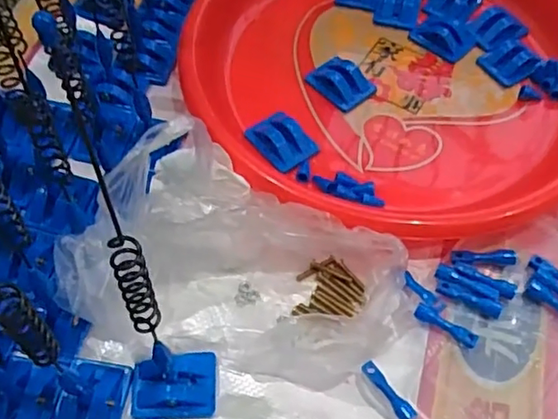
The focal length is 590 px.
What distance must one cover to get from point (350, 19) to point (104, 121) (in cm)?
21.6

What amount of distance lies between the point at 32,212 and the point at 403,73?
27.9 centimetres

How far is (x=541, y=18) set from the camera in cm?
46.2

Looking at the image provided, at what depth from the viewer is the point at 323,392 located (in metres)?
0.322

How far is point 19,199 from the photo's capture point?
0.373 metres

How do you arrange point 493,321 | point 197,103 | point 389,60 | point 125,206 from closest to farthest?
point 125,206
point 493,321
point 197,103
point 389,60

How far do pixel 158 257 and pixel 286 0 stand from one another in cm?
25.6

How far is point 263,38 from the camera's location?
1.513ft

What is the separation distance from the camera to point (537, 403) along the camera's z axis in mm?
317

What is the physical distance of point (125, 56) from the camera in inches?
17.48

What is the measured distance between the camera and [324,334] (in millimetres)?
316

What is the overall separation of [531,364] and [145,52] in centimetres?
33.4

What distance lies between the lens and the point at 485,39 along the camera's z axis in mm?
465

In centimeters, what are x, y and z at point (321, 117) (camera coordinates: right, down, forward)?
(3.1, -6.6, 42.5)

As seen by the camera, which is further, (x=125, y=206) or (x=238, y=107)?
(x=238, y=107)

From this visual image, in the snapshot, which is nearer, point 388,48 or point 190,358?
point 190,358

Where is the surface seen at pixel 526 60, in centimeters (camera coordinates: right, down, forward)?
(18.5, -11.1, 44.3)

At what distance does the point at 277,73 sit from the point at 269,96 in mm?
26

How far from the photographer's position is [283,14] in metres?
0.475

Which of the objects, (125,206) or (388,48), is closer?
(125,206)

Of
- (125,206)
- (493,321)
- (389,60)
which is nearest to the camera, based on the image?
(125,206)

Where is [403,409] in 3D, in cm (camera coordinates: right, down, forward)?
(6.5, 10.4, 31.0)

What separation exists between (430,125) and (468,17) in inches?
4.74
